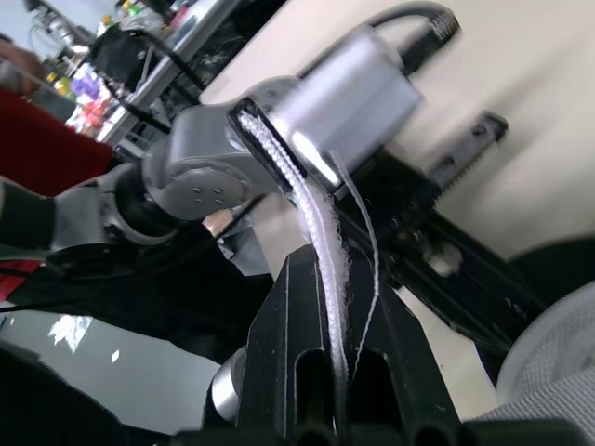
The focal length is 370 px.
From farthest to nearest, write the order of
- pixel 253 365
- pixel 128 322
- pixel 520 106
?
pixel 128 322
pixel 520 106
pixel 253 365

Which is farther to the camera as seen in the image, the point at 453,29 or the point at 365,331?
the point at 453,29

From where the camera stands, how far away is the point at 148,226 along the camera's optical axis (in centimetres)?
26.3

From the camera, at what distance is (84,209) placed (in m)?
0.266

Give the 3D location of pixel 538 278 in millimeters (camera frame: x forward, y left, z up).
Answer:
(143, -95, -21)

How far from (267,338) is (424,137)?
0.210 metres

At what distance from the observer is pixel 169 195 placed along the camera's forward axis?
231mm

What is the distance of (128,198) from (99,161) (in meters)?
0.623

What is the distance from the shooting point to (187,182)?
220 mm

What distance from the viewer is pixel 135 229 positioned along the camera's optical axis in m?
0.267

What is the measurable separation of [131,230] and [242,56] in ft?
1.372

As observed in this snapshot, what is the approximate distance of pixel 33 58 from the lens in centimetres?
80.2

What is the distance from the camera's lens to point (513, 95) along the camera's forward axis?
0.691ft

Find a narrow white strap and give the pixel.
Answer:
[310, 217]

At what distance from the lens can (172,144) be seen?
22.2 cm

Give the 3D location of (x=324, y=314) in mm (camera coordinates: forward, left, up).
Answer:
(66, -5, -16)

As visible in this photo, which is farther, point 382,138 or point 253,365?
point 382,138

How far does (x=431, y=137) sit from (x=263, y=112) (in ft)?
0.545
